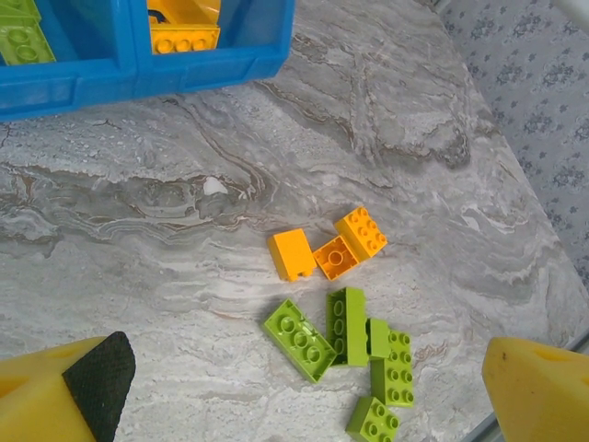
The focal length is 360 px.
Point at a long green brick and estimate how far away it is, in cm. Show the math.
Position in the image: (346, 303)
Edge pixels: (344, 288), (347, 365)
Span in pixels = sqrt((347 - 344)**2 + (365 - 288)**2) = 77 px
Real span ~ 6.2 cm
Depth = focal length * real span / span in pixels = 360 * 6.2 / 77 = 29.0 cm
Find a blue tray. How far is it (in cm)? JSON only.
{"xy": [98, 40], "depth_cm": 26.2}
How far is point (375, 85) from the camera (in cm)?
51.3
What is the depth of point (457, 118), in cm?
59.9
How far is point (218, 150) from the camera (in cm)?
33.7
